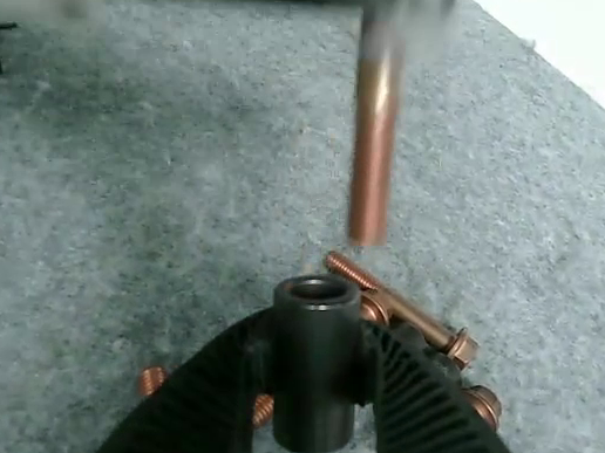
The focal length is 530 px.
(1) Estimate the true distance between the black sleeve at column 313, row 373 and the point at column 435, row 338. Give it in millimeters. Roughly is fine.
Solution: 122
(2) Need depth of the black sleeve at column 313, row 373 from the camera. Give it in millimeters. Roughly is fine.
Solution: 112
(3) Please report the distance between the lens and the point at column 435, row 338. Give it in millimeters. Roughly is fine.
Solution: 221
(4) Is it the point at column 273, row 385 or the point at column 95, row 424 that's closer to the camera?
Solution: point at column 273, row 385
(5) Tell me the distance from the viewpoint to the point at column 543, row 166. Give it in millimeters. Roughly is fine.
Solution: 345
